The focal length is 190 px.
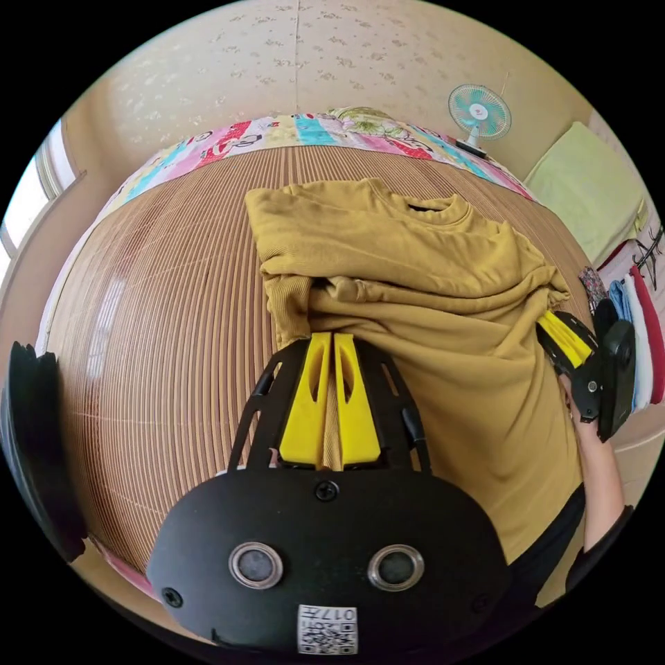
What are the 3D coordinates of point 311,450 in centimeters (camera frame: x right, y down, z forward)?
(-0.9, 3.9, 6.2)

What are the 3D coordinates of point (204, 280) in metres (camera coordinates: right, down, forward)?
(-0.134, -0.058, 0.167)

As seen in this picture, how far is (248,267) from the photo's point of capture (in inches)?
6.95

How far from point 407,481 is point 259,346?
134 mm

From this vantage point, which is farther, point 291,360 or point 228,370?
point 228,370

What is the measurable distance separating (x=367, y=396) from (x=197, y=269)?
0.212 meters

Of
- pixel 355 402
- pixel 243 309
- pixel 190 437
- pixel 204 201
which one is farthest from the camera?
pixel 204 201

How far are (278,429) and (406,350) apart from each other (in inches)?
4.21

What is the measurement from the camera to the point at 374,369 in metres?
0.096

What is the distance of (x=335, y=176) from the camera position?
264mm

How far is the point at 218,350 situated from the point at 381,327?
0.431 ft

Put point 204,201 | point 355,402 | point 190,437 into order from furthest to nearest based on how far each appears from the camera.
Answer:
point 204,201 → point 190,437 → point 355,402

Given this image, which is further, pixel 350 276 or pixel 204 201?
pixel 204 201

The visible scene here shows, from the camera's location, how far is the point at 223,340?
0.145 metres

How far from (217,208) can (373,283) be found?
0.264m

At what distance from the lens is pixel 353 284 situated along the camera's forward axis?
0.126 m

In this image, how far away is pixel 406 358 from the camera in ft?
0.465

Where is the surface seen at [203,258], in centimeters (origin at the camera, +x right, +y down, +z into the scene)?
(-15.0, -9.0, 17.8)

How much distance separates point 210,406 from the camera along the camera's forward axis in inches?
4.91

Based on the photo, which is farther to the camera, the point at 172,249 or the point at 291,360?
the point at 172,249

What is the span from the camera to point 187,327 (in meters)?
0.146

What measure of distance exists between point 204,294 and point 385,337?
0.170 metres

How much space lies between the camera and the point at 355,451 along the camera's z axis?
6.2 centimetres
